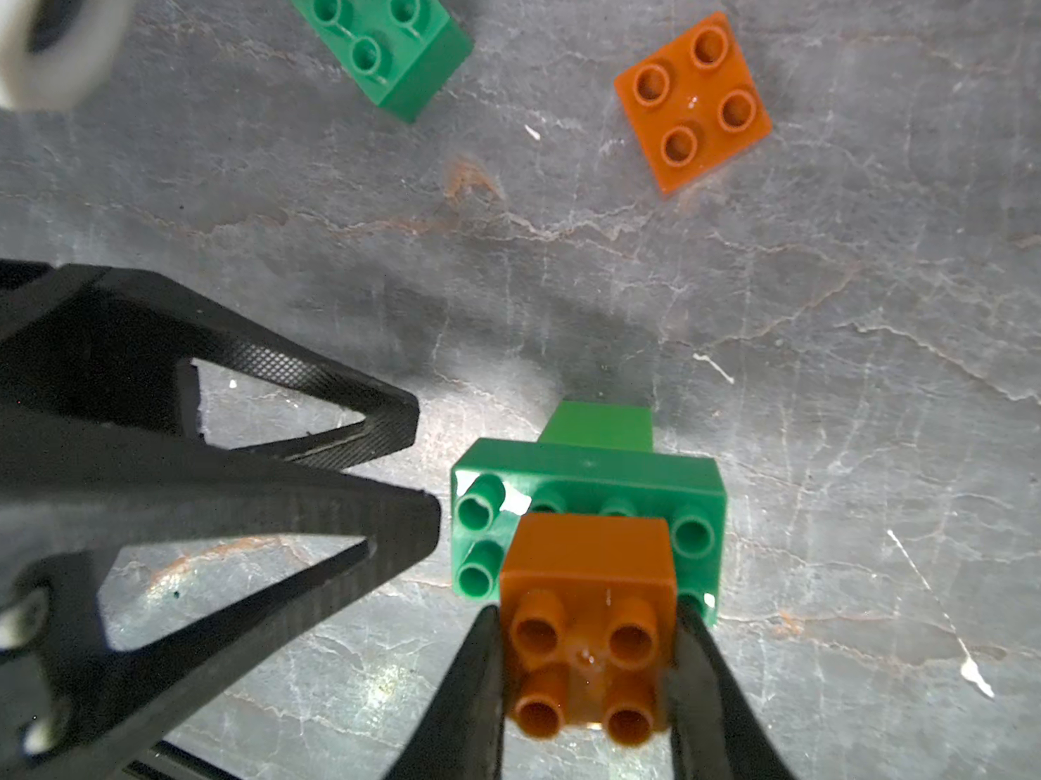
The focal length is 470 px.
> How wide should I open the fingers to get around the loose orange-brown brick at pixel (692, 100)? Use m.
0.032m
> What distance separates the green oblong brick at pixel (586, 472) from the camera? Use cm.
11.0cm
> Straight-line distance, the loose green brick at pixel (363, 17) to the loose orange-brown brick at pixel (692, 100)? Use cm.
9.4cm
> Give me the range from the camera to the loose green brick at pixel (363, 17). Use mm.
132mm
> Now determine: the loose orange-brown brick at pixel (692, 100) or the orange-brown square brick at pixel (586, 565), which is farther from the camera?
The loose orange-brown brick
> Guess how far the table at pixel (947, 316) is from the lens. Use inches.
5.6in
